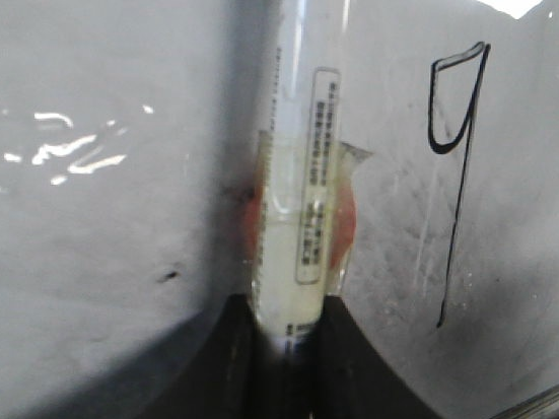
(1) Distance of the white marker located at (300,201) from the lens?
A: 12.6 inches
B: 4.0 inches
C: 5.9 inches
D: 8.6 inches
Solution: B
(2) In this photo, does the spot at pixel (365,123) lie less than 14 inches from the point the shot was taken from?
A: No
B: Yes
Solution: B
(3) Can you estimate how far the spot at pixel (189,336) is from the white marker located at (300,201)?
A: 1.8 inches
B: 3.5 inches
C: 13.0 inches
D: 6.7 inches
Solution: A
